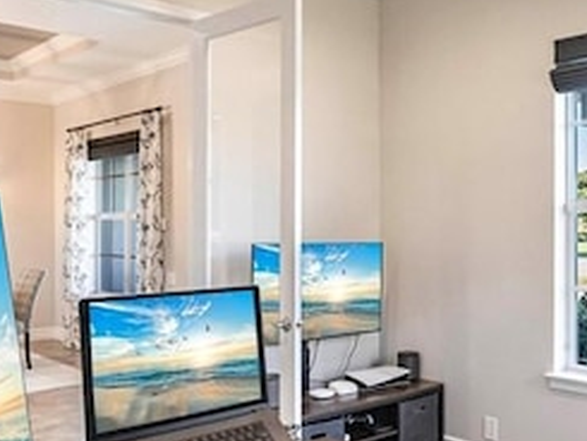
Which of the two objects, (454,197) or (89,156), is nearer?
(454,197)

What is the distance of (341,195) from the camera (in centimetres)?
428

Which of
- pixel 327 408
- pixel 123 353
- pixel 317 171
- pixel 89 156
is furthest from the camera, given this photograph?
pixel 89 156

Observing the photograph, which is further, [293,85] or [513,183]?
[513,183]

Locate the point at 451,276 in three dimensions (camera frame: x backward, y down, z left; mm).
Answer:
(-4022, 329, -933)

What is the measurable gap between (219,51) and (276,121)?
45 centimetres

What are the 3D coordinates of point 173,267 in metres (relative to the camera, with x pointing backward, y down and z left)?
(-5.77, 0.37, 0.92)

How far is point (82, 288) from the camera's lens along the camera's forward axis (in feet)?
24.8

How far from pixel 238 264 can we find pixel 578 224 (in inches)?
70.7

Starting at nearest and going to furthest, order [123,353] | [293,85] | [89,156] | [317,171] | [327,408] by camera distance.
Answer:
1. [123,353]
2. [293,85]
3. [327,408]
4. [317,171]
5. [89,156]

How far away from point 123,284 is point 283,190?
444 centimetres

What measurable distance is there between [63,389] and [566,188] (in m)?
4.30

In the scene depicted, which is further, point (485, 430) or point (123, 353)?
point (485, 430)

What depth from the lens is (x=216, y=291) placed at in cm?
136

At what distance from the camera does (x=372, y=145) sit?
14.6ft

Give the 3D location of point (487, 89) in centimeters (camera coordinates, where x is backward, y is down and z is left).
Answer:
(-382, -72, -109)

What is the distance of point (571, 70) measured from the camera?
11.0 ft

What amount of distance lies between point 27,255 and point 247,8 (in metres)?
5.69

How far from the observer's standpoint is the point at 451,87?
13.2 ft

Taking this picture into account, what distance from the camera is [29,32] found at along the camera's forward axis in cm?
610

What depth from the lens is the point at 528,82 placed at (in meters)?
3.61

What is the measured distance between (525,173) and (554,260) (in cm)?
48

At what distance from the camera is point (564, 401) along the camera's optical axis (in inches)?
135
